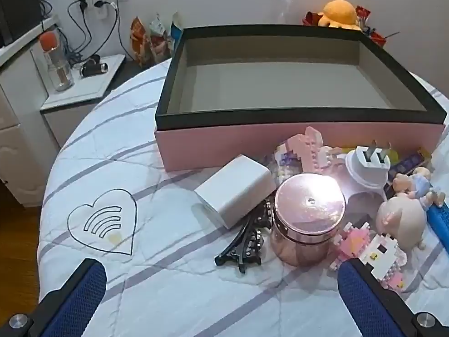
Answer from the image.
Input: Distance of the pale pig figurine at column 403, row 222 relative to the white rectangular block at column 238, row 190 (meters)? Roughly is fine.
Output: The distance is about 0.12 meters.
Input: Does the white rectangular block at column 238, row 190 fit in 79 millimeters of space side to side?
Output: Yes.
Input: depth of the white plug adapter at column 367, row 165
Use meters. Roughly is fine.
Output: About 0.18 meters from the camera.
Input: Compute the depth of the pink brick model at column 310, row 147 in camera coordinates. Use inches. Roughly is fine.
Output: About 8 inches from the camera.
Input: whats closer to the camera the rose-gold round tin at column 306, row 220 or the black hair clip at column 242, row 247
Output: The rose-gold round tin is in front.
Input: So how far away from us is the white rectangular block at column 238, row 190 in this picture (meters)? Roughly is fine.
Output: Depth: 0.20 meters.
